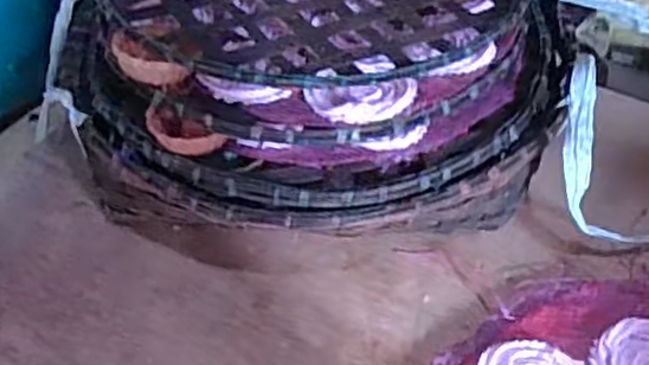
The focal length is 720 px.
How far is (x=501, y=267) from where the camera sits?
1.881 ft

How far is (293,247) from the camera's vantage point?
596 mm

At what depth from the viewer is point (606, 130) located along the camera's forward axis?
2.187 feet

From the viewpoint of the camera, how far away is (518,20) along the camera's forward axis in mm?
554

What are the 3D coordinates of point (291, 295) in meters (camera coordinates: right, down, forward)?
(-0.024, 0.087, 0.572)

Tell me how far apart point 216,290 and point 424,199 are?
0.180m

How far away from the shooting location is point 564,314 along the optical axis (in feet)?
1.714

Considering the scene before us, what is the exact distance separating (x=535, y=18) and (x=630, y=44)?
24.4 cm

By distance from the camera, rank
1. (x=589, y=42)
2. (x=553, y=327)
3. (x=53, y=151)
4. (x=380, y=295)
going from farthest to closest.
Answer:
(x=589, y=42)
(x=53, y=151)
(x=380, y=295)
(x=553, y=327)

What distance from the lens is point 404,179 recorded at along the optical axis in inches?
20.20

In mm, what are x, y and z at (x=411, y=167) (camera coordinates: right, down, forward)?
(64, -11, 525)

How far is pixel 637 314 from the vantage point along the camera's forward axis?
0.519 m

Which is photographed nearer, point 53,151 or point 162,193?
point 162,193

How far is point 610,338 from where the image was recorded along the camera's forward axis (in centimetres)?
50.0

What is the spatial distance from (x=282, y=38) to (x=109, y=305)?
0.789 ft

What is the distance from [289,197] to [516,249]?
203 mm

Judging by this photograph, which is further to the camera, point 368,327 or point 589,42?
point 589,42

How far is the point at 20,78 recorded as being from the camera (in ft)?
2.510

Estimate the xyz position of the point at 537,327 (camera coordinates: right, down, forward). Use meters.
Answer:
(0.154, 0.105, 0.515)

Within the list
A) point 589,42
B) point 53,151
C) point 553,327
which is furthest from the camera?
point 589,42

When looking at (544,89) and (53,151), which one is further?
(53,151)

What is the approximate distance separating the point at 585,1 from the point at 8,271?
21.78 inches

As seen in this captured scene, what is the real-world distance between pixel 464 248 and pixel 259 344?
179mm
